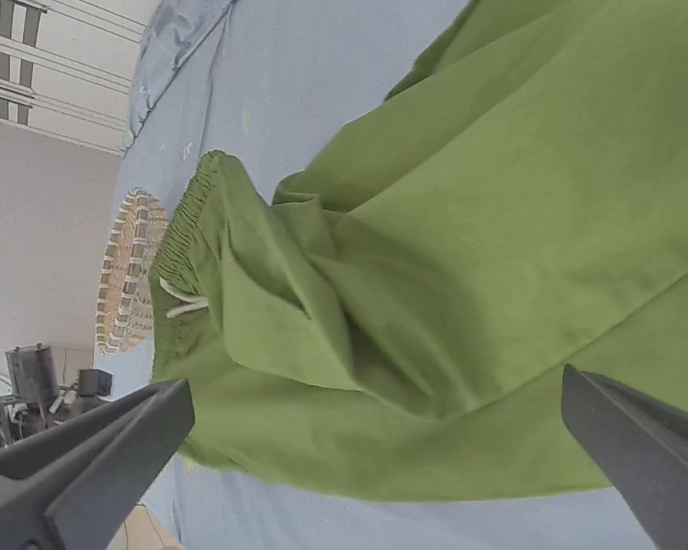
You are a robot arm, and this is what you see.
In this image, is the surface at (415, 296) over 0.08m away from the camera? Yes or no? yes
